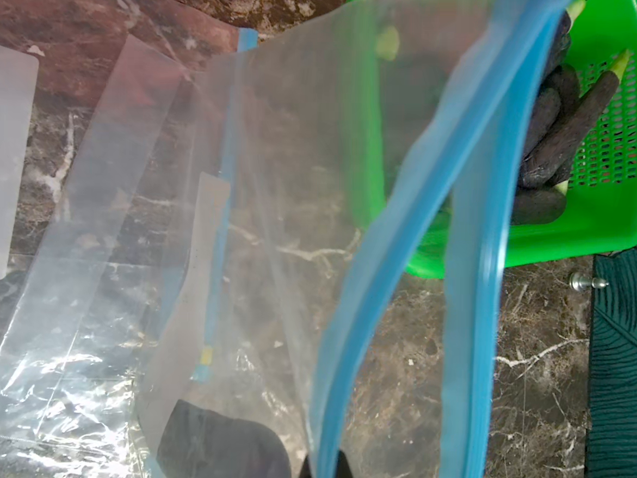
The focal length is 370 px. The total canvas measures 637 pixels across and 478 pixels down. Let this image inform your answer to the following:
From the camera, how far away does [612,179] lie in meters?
0.427

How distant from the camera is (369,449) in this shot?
0.350m

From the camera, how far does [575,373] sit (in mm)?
490

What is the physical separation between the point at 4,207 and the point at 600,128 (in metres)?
0.583

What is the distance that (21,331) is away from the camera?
0.242m

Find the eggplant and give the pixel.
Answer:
[224,472]

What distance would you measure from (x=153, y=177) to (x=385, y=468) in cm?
33.2

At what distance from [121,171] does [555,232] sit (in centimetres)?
42.3

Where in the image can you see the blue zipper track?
(479, 230)

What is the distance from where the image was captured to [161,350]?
0.275 meters

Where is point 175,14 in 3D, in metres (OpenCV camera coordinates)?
(-0.108, -0.158, 0.290)

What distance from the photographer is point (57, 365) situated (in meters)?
0.249

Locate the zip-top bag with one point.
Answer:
(321, 172)

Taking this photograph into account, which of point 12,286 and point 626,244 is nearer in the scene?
point 12,286

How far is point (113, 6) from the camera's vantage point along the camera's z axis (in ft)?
0.895

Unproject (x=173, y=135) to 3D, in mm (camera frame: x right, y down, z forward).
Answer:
(-110, -72, 286)

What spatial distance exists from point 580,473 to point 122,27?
0.713 metres

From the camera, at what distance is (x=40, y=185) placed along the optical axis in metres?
0.250

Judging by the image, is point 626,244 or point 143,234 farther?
point 626,244
